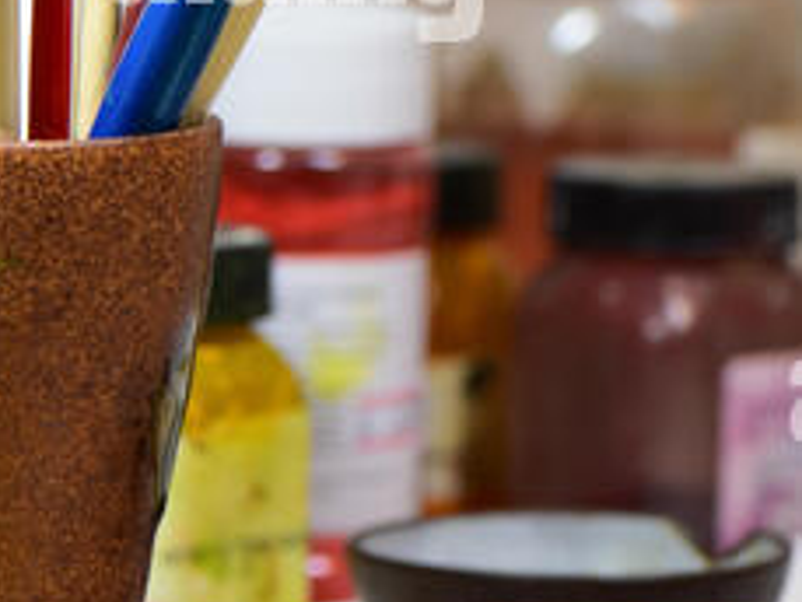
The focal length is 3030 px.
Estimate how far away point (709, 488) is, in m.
0.81
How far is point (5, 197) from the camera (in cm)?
46.8
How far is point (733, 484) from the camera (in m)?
0.79
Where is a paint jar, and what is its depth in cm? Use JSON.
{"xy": [341, 250], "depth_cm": 75.5}
